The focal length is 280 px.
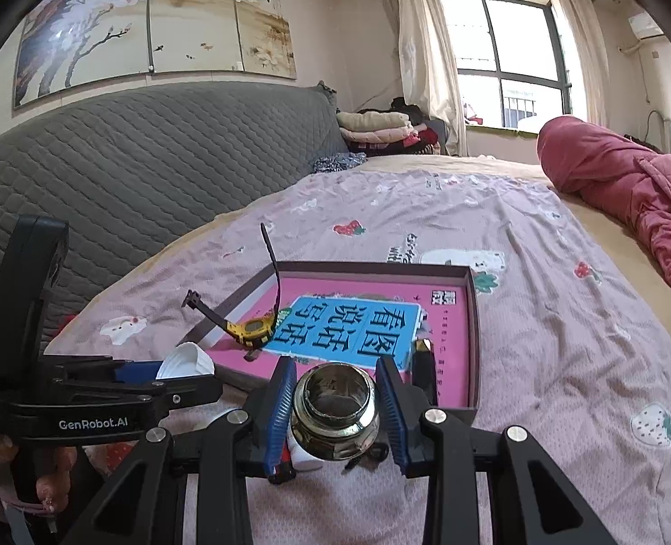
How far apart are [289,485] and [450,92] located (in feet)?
9.594

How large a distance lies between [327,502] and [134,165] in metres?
0.890

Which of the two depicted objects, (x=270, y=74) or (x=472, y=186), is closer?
(x=472, y=186)

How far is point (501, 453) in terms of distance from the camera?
5.7 centimetres

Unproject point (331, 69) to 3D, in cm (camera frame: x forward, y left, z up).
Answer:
(208.6, 4.3, 190.6)

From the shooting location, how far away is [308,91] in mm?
1520

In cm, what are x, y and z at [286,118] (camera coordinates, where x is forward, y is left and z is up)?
(127.9, 25.2, 80.6)

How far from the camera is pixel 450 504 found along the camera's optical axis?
0.041m

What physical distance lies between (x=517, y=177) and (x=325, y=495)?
126.3cm

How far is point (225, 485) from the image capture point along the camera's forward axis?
47 millimetres

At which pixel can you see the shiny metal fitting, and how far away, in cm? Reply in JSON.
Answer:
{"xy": [336, 407], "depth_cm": 10.0}

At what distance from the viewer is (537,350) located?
0.229 m

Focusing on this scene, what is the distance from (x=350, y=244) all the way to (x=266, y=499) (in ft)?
1.504

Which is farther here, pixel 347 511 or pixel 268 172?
pixel 268 172

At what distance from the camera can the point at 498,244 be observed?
17.83 inches

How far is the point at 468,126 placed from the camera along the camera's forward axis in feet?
7.527

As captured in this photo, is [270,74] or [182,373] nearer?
[182,373]

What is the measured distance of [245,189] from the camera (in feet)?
3.386
